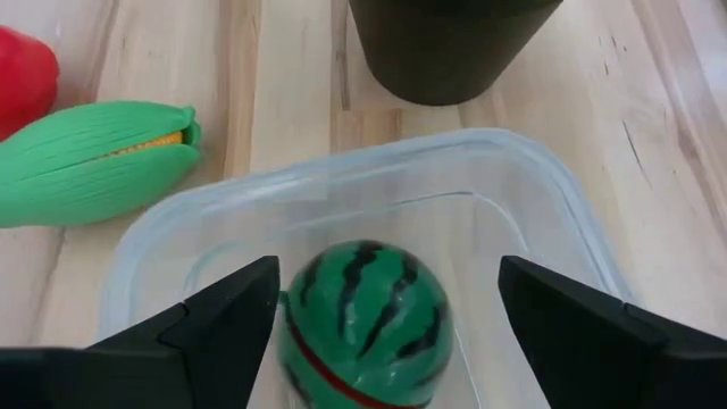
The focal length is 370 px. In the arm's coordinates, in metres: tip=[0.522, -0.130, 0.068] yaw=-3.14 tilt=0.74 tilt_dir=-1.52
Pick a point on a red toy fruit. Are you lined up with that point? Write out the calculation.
Red toy fruit: at (28, 63)
Going straight down, the gripper lands at: (397, 271)
Gap right in the picture ≈ -0.178 m
Gap up in the picture ≈ 0.110 m
Picture right, in the arm's axes = (cos(yaw), sin(yaw)) = (cos(-3.14), sin(-3.14)) = (-1.000, -0.002)
Picture up, in the arm's axes = (-sin(yaw), cos(yaw)) = (0.002, -1.000)
Move = gap right × picture right + gap up × picture up = -0.178 × (-1.000, -0.002) + 0.110 × (0.002, -1.000) = (0.178, -0.110) m
Target = tip + move = (0.522, -0.130) + (0.178, -0.110) = (0.700, -0.240) m
Length of the move = √(0.178² + (-0.110)²) = 0.209 m
Lined up (within 0.02 m)? 0.209 ≥ 0.02, so no
